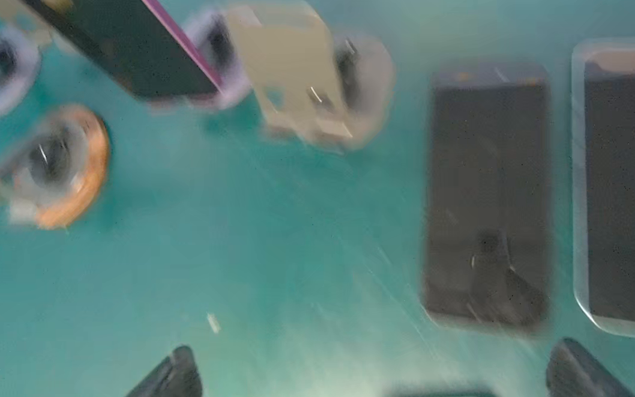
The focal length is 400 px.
Q: Need the camera-distance difference: the spot at pixel (120, 155) minus the spot at pixel (239, 356). Give it in cm. No need to be exact.
A: 6 centimeters.
Q: What's the camera depth reading for the spot at pixel (0, 345)? Give it in cm. No need to be exact.
A: 37 centimeters.
Q: Which lies at the greater depth: the spot at pixel (222, 252) or the spot at pixel (539, 132)?
A: The spot at pixel (222, 252).
Q: What's the camera's distance to the spot at pixel (243, 302)? Give it in cm. No need to be exact.
A: 29 centimeters.
